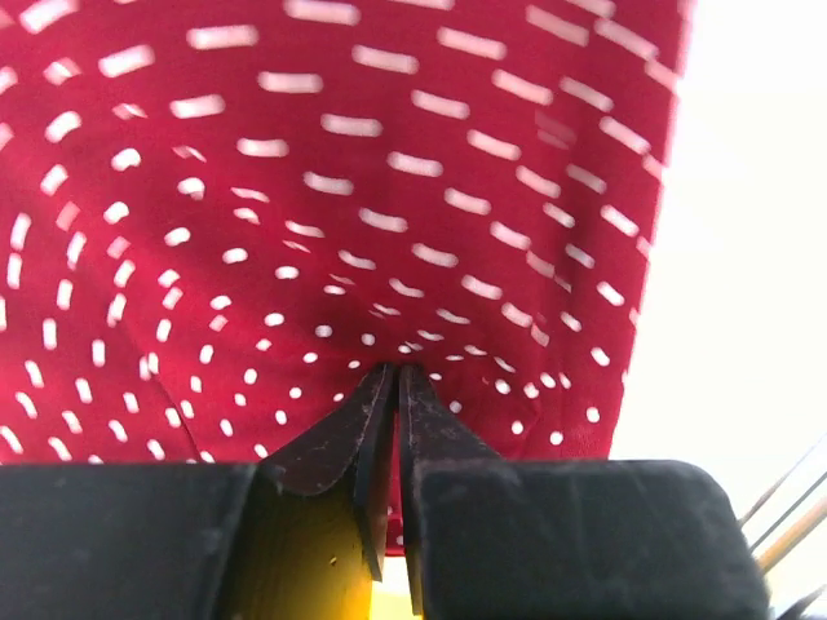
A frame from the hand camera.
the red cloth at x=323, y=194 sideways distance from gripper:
1.5 centimeters left
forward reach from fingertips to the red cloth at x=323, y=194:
1.3 centimeters
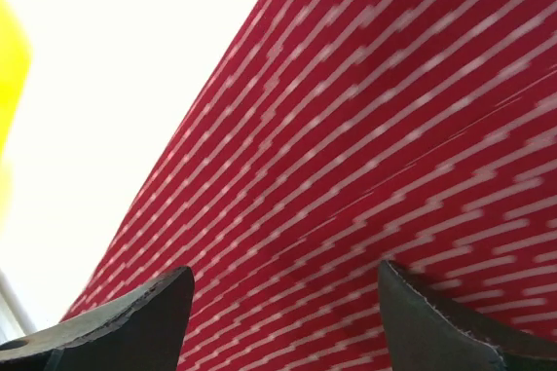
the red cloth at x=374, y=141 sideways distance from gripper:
3.2 centimeters right
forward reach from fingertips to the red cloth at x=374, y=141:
2.7 centimeters
